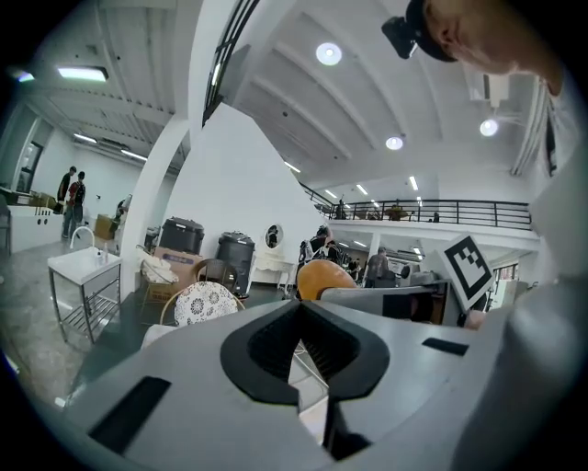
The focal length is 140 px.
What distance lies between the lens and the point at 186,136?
159.0 centimetres

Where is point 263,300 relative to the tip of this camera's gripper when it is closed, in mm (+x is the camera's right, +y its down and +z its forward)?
(-592, 1138, 2199)

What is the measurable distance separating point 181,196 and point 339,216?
5.843 meters

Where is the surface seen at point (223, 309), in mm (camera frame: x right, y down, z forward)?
(-475, 500, 789)

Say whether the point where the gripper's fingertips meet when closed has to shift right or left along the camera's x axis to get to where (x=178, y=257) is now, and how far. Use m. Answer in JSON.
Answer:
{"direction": "left", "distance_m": 1.436}

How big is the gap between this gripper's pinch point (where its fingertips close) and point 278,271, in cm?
325.5

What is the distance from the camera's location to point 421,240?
403.9 centimetres

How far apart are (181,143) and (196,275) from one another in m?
2.245

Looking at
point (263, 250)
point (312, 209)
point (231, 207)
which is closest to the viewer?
point (231, 207)

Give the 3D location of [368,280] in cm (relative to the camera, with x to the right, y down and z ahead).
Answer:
(171.5, 108.9, 295.7)

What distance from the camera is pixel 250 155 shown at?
263.1cm

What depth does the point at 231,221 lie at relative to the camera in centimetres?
250.3

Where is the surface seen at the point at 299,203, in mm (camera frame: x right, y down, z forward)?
(80, -759, 3443)

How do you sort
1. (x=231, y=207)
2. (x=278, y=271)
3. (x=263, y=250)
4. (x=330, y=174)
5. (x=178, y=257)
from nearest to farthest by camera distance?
(x=178, y=257) → (x=231, y=207) → (x=263, y=250) → (x=278, y=271) → (x=330, y=174)

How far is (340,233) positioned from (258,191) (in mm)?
4197

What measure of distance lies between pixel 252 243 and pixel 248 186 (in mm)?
1285

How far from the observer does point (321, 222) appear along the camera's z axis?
3.952 meters

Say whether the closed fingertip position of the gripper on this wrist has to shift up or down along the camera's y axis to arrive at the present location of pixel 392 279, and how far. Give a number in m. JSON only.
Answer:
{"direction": "down", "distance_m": 0.686}

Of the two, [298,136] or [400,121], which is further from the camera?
[298,136]

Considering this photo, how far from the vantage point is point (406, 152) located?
407.9 cm

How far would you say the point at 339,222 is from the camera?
5.722 metres

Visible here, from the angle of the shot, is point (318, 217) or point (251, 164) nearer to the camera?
point (251, 164)

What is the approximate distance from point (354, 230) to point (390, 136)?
4067 millimetres

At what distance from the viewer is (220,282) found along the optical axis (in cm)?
168.9

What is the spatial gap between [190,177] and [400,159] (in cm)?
668.2

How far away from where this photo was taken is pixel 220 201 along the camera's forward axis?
2367 mm

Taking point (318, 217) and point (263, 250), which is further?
point (318, 217)
